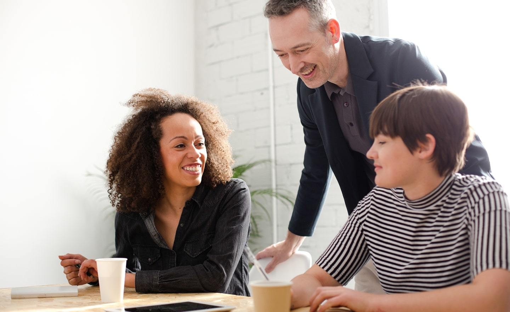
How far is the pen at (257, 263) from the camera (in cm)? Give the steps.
Edge pixels: (245, 246), (268, 281)
Physical size parallel to the image plane ≈ 8.1 cm
Size in pixels = sqrt((268 - 245)^2 + (281 - 246)^2) = 42 px
Focal length ≈ 520 px
Depth = focal length * physical size / size in pixels = 520 * 8.1 / 42 = 100.3 cm
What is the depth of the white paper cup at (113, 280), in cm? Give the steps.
Edge pixels: (111, 257), (111, 302)
Physical size parallel to the image plane ≈ 11.3 cm
Size in pixels = 302 - 257 = 45 px
Depth = focal length * physical size / size in pixels = 520 * 11.3 / 45 = 130.6 cm
